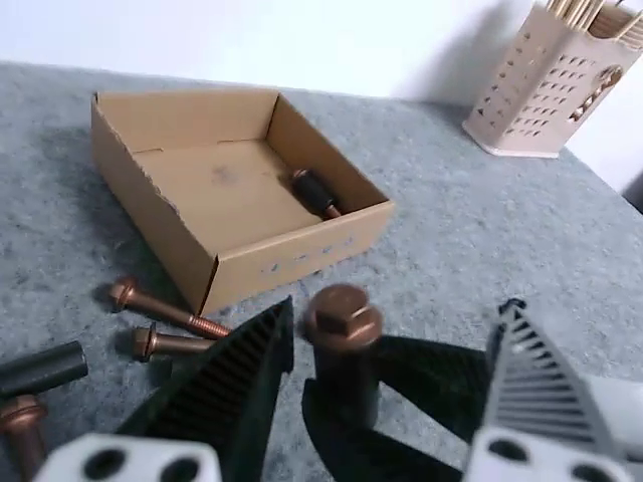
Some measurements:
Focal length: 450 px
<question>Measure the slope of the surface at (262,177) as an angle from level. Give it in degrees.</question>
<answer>About 1 degree</answer>
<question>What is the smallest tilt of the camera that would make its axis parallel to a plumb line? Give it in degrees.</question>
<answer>About 49 degrees</answer>
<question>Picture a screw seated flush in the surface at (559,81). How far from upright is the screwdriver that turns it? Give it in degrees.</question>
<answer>About 88 degrees</answer>
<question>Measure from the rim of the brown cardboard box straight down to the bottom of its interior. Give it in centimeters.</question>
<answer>About 5.1 cm</answer>
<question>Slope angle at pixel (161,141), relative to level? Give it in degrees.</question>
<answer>About 87 degrees</answer>
